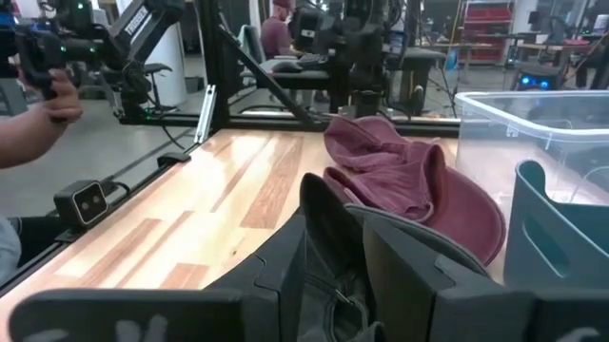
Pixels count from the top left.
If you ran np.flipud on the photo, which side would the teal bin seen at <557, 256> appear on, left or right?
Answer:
right
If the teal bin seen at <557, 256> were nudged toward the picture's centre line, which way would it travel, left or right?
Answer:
left
